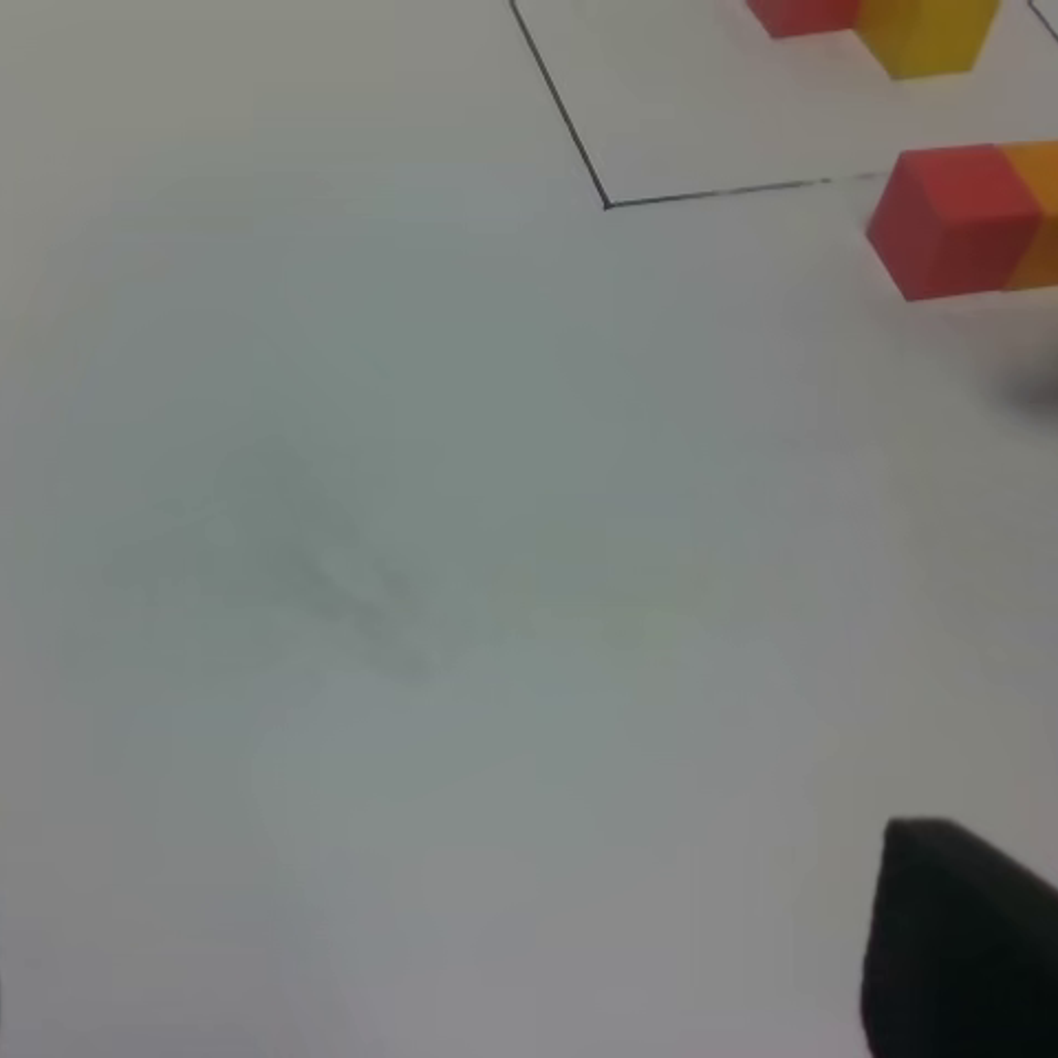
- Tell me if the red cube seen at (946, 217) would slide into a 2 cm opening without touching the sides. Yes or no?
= no
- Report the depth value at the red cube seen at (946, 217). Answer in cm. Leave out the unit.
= 42.8
